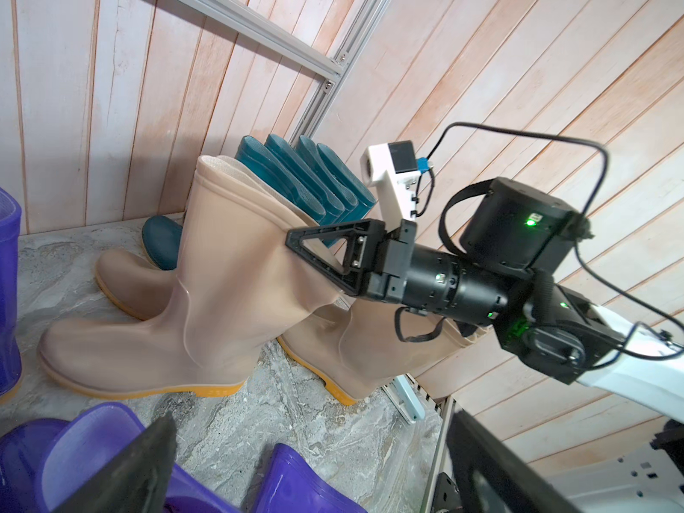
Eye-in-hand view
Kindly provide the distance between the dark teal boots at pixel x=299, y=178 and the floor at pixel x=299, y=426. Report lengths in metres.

about 0.373 m

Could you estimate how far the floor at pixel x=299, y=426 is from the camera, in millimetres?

about 461 mm

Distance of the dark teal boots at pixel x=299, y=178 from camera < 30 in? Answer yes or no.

yes

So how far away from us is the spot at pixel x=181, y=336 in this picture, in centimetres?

about 29.4 cm

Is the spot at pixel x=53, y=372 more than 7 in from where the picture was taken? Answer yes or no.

yes

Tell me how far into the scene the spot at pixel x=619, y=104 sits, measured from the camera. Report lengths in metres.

about 0.535 m

